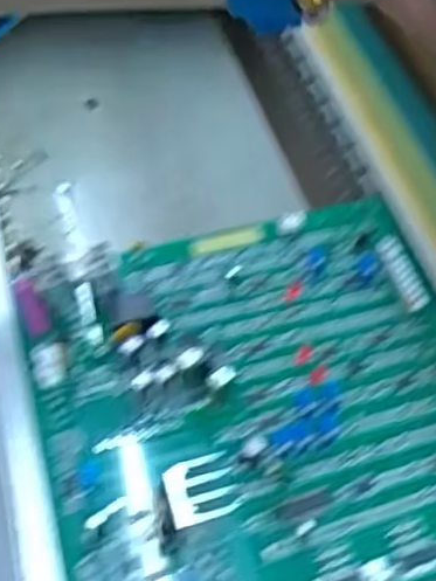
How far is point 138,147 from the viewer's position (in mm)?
560

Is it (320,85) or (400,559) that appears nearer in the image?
(400,559)

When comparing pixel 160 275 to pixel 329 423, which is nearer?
pixel 329 423

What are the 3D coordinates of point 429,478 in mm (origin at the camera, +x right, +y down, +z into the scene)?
(87, 77, 307)

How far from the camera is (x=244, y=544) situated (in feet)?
0.956

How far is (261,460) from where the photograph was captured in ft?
1.003

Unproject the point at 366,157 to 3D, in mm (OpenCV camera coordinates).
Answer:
(81, -73, 405)

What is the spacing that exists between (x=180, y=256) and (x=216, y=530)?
130 mm

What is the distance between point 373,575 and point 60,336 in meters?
0.160

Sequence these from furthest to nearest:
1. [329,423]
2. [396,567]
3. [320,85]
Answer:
[320,85]
[329,423]
[396,567]

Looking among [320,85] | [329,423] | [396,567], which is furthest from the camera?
[320,85]

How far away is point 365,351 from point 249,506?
0.088 m

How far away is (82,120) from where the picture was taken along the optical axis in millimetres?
569

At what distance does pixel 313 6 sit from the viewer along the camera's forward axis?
0.678ft

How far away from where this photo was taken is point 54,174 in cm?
53.9

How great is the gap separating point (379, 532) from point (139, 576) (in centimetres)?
9.2

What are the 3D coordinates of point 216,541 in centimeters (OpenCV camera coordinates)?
(0.0, 9.4, 29.1)

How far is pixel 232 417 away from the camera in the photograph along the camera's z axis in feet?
1.050

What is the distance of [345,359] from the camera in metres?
0.336

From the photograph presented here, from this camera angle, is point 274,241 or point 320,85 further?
point 320,85

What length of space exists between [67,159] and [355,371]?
303 mm

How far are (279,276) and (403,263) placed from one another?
2.44 inches

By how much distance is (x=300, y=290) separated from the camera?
35.7 cm
